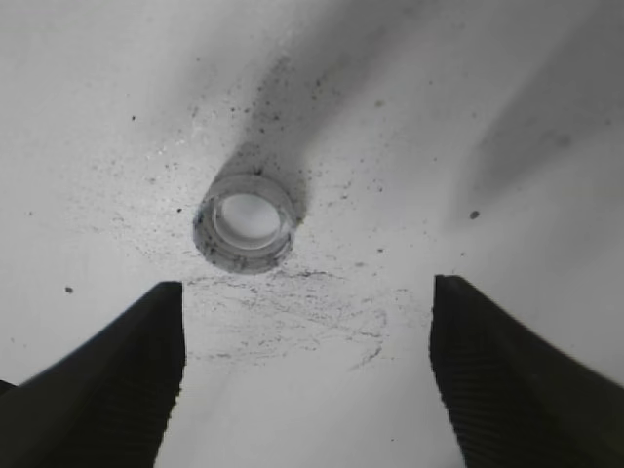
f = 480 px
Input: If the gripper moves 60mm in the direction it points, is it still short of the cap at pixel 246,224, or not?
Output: no
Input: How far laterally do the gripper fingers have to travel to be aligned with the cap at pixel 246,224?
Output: left: 1.9cm
